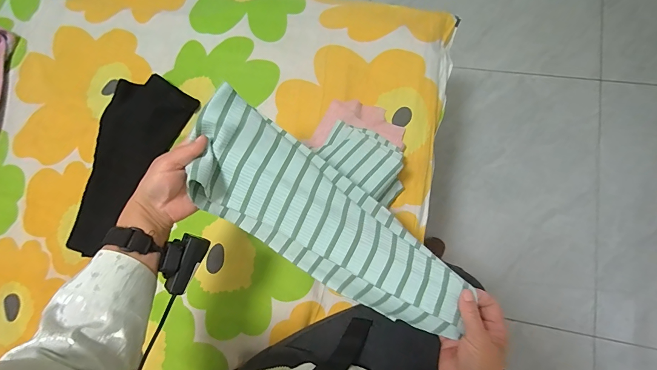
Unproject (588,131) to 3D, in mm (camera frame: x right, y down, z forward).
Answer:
(870, -179, 1145)

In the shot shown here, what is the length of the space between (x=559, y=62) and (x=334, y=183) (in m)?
1.20

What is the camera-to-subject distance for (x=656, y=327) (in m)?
1.03

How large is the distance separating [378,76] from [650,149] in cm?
110.9

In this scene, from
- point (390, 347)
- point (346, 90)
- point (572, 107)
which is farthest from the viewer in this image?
point (572, 107)

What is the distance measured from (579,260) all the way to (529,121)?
47.7cm

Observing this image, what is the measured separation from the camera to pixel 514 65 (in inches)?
49.02

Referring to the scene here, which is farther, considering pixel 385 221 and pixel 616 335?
pixel 616 335

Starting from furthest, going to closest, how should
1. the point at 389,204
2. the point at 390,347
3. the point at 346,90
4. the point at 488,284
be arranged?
the point at 488,284 > the point at 346,90 > the point at 389,204 > the point at 390,347

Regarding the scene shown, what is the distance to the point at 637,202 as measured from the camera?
1.12 meters

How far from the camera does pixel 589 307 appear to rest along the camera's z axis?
3.367ft

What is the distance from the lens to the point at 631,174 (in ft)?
3.76

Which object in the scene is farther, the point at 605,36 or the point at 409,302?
the point at 605,36

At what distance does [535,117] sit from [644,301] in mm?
650

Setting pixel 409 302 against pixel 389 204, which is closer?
pixel 409 302

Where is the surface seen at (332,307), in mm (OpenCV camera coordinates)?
(7, 206, 578)

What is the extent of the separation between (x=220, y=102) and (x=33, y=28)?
2.384ft

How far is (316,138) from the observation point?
0.61 meters

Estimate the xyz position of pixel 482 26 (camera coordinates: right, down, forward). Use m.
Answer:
(0.590, -0.606, 1.309)

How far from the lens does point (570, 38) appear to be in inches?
49.51

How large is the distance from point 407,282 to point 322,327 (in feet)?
0.56

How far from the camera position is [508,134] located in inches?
46.78

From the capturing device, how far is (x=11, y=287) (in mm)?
661
